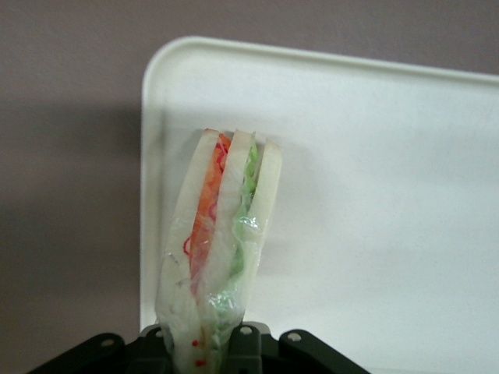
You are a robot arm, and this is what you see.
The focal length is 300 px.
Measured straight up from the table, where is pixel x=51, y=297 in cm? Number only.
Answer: 0.0
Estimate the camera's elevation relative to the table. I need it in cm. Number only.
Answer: 21.7
